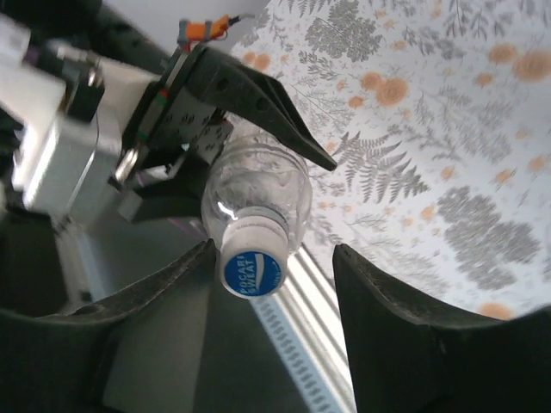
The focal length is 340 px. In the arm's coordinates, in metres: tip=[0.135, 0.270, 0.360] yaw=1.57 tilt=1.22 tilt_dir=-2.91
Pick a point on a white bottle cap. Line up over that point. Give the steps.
White bottle cap: at (255, 241)
Where the gripper would land: (273, 248)
Error right in the image ≈ -0.001 m
Error up in the image ≈ 0.001 m
Image right, in the arm's axes = (cos(yaw), sin(yaw)) = (cos(1.57), sin(1.57)) = (0.001, 1.000)
Image up, in the arm's axes = (-sin(yaw), cos(yaw)) = (-1.000, 0.001)
Move = error right × image right + error up × image up = -0.001 × (0.001, 1.000) + 0.001 × (-1.000, 0.001) = (-0.001, -0.001) m
Target = tip + move = (0.135, 0.270) + (-0.001, -0.001) = (0.134, 0.269) m
Distance to move = √((-0.001)² + (-0.001)²) = 0.001 m
Lined up before moving (within 0.02 m)? 0.001 < 0.02, so yes
